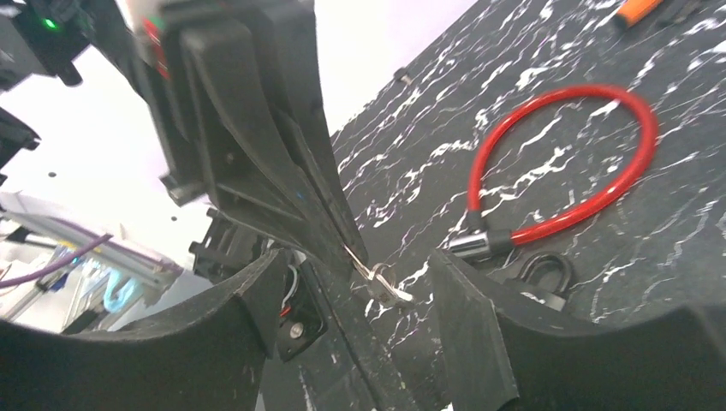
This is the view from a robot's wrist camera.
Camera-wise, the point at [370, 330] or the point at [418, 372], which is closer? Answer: point at [418, 372]
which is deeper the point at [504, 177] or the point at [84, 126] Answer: point at [84, 126]
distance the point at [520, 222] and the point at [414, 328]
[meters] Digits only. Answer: 0.150
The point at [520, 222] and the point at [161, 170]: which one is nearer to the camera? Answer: point at [520, 222]
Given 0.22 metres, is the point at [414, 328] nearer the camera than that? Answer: No.
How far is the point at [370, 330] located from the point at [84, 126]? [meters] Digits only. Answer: 0.557
